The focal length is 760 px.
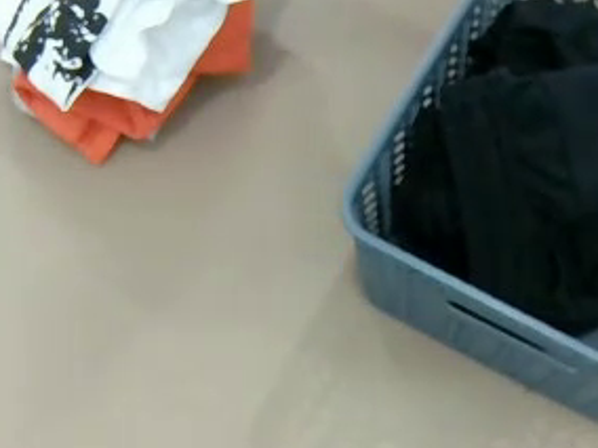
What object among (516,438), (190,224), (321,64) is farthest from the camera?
(321,64)

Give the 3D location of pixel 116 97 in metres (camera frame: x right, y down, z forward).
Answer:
(-0.127, -0.090, 0.524)

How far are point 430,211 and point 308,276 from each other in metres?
0.12

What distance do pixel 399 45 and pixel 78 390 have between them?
0.34 metres

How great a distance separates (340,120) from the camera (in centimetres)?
54.7

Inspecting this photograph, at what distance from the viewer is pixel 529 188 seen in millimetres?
381

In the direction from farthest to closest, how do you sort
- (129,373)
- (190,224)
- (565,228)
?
(190,224), (129,373), (565,228)

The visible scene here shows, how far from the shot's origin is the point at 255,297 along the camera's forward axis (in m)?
0.50

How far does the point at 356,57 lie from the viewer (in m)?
0.57

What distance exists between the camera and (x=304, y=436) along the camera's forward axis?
0.46 m

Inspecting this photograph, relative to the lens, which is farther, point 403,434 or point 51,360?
point 51,360

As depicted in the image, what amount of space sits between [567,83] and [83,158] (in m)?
0.35

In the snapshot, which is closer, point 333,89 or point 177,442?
point 177,442

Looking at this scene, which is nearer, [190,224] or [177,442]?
[177,442]

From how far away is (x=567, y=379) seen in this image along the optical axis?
0.40m

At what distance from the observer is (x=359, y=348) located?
478 mm

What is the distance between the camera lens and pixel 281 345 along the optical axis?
483 mm

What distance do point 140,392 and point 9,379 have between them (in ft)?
0.31

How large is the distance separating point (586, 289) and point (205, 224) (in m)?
0.26

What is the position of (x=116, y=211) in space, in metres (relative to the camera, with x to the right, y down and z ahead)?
(-0.128, -0.010, 0.532)

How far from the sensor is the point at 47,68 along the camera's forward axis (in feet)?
1.58

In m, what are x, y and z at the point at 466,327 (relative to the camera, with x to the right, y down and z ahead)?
(0.093, 0.057, 0.419)

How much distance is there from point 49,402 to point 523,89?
351mm
